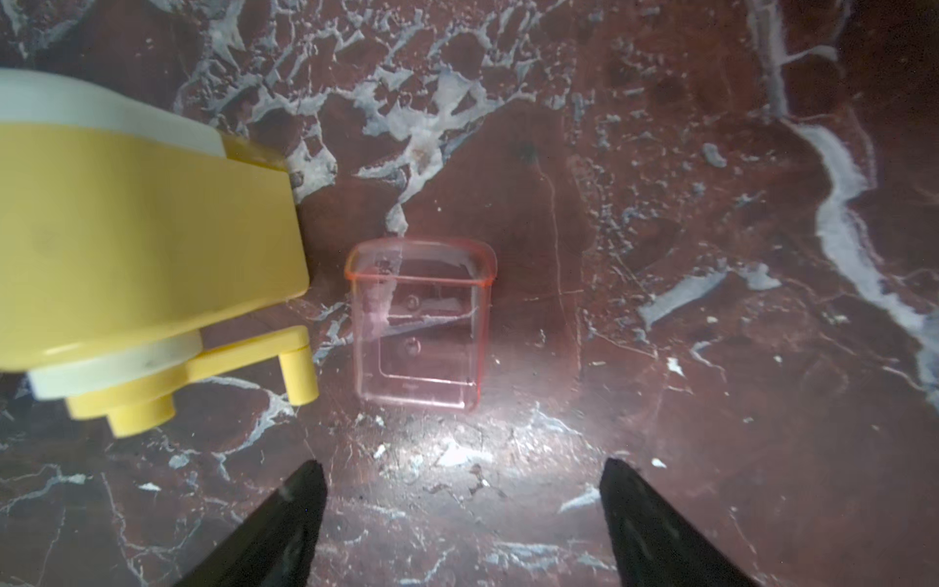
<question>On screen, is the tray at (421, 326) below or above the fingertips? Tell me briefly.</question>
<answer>In the 2D image, the tray at (421, 326) is above the fingertips.</answer>
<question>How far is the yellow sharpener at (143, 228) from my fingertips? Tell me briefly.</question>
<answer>About 10.6 centimetres.</answer>
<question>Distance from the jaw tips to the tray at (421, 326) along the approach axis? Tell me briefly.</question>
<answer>Approximately 6.3 centimetres.</answer>
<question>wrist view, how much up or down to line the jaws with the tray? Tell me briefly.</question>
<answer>That's 0.8 centimetres up, gripper frame.</answer>
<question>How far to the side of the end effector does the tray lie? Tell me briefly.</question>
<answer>1.9 centimetres left or so.</answer>
